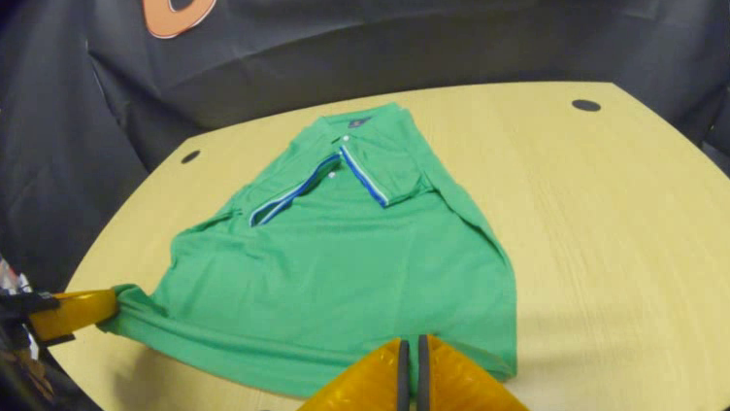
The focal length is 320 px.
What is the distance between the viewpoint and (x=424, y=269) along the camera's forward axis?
0.858 ft

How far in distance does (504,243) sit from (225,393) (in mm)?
300

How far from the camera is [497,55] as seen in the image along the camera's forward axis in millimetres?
520

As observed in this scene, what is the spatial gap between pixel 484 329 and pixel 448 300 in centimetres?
4.1

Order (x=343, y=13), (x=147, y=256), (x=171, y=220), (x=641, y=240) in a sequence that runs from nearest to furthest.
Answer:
(x=641, y=240)
(x=147, y=256)
(x=171, y=220)
(x=343, y=13)

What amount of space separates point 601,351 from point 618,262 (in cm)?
9.6

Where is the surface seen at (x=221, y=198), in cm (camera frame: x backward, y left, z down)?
(-45.8, 22.8, -1.3)

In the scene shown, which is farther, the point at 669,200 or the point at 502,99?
the point at 502,99

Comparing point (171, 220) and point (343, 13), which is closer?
point (171, 220)

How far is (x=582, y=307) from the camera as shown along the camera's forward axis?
0.188 m

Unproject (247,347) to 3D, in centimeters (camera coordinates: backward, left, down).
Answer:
(-22.8, 10.5, 13.4)

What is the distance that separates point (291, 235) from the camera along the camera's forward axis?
1.112 feet

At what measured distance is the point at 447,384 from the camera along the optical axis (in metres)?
0.094

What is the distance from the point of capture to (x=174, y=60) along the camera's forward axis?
63.0cm

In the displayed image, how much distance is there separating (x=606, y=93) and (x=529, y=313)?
0.534 metres

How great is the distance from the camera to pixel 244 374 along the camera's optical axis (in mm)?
213

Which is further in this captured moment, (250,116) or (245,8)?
(250,116)

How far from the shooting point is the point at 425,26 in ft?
1.664

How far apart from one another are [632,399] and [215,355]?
344 mm

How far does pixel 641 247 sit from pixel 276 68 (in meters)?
0.741

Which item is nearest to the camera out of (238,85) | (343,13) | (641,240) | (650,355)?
(650,355)

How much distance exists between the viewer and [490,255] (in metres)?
0.253

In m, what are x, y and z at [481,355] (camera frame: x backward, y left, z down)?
(-0.183, -0.077, 0.119)
